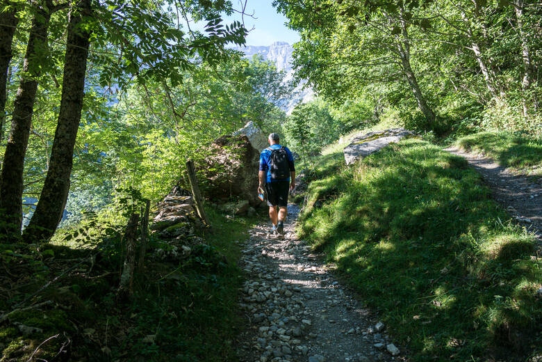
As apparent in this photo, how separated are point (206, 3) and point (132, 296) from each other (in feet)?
14.3

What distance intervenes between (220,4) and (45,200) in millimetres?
3999

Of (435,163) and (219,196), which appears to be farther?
(219,196)

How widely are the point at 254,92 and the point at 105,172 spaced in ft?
128

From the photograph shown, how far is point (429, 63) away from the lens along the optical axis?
50.6ft

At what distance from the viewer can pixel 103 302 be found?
300 cm

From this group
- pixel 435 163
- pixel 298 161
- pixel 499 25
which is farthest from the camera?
pixel 298 161

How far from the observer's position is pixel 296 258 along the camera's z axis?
632cm

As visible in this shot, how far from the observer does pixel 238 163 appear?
10828 millimetres

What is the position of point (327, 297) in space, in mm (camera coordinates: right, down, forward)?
(1003, 2062, 4656)

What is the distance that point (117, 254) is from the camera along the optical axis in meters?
3.69

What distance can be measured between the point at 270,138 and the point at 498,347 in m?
6.32

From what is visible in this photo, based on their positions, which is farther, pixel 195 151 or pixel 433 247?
pixel 195 151

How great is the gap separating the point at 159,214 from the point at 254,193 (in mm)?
4973

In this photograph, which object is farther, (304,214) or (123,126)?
(123,126)

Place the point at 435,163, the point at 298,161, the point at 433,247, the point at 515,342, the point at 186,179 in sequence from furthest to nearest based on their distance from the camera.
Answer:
the point at 298,161 → the point at 186,179 → the point at 435,163 → the point at 433,247 → the point at 515,342

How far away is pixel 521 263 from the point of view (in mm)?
3539

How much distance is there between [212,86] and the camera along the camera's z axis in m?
7.94

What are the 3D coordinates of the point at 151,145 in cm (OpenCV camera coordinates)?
(-435, -131, 959)

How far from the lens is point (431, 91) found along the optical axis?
16.5 metres

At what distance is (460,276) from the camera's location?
3.88 meters

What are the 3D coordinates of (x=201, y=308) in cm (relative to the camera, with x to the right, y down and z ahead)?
(-94, 174, 359)

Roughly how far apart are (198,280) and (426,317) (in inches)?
131
